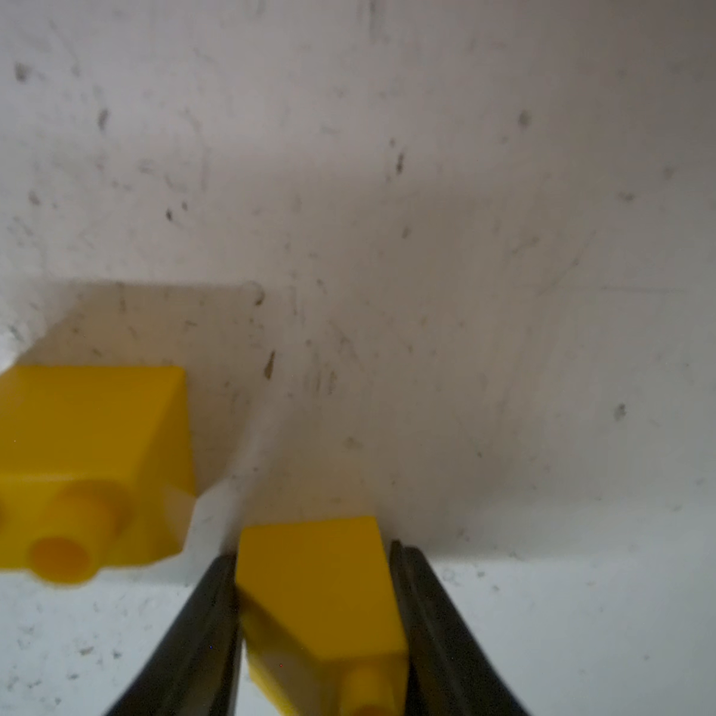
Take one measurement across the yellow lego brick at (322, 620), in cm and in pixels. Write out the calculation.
Physical span: about 3.2 cm
Edge pixels: (243, 628), (398, 614)
Span in the image = sqrt((398 - 243)^2 + (628 - 614)^2) = 156 px
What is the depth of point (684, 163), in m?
0.074
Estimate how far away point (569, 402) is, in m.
0.091
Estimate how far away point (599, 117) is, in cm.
7.0
